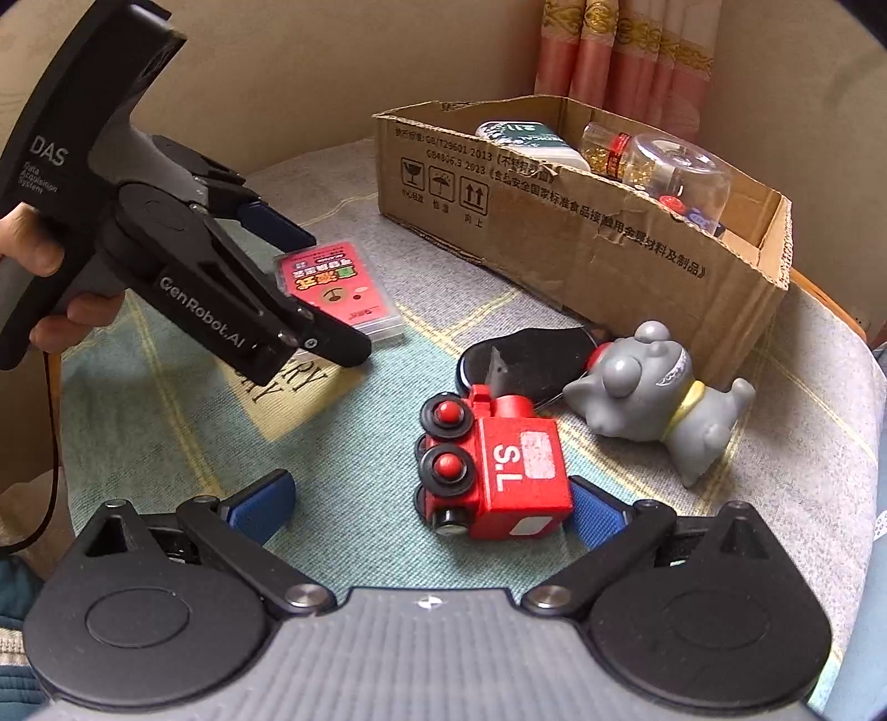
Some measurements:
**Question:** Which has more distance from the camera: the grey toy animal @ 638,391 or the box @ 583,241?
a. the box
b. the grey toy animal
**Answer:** a.

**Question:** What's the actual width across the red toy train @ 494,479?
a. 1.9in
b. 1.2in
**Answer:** a.

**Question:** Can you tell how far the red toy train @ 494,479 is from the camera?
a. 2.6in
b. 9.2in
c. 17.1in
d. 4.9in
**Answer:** d.

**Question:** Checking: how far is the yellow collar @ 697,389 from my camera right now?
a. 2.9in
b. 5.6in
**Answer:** b.

